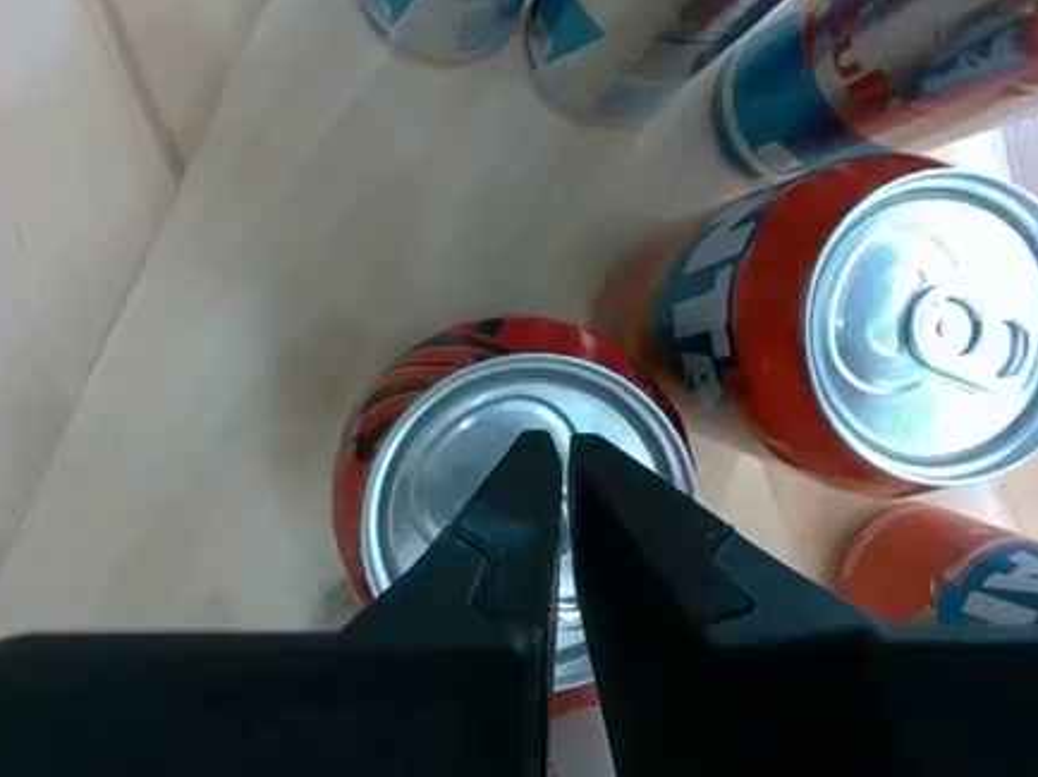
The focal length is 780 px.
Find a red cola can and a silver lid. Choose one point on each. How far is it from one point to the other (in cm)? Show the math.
Red cola can: at (852, 314), depth ≈ 13.1 cm
Silver lid: at (948, 321), depth ≈ 13.2 cm
Gap in the image plane ≈ 1.7 cm
Depth gap = 13.2 - 13.1 = 0.1 cm
Straight-line distance = sqrt(gap in the image plane^2 + depth gap^2) = sqrt(1.7^2 + 0.1^2) = 1.7 cm
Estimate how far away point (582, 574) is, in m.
0.095
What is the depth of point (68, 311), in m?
0.271
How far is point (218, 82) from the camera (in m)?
0.276
